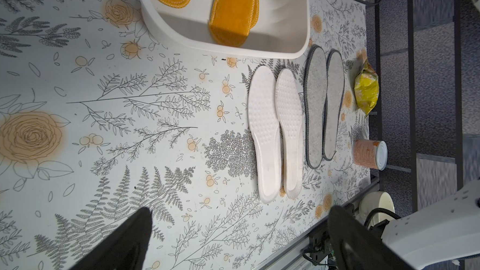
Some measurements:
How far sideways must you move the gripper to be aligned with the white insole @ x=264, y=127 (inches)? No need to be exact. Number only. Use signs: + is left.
-2

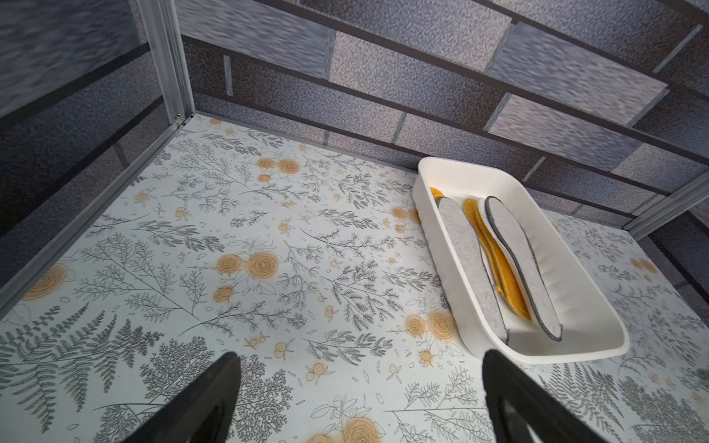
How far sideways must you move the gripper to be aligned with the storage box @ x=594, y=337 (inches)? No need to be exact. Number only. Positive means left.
-13

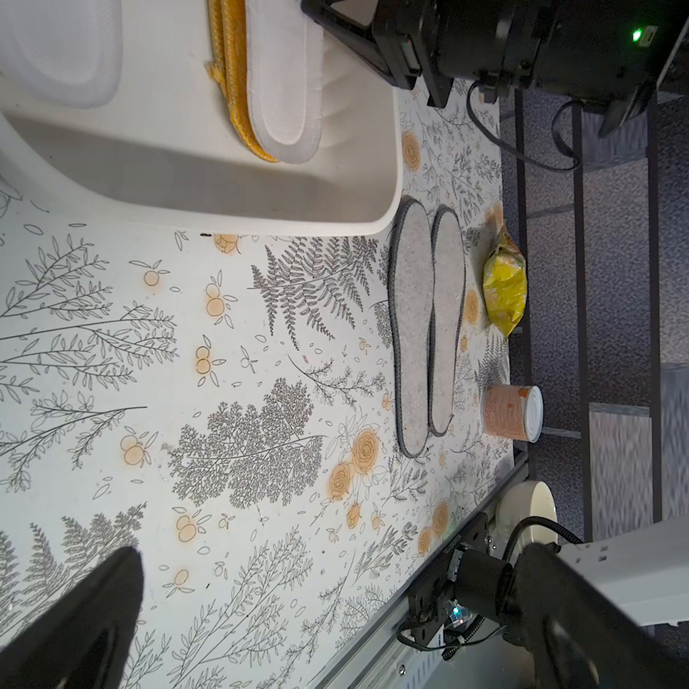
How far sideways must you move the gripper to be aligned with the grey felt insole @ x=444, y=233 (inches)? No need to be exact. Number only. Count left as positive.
-6

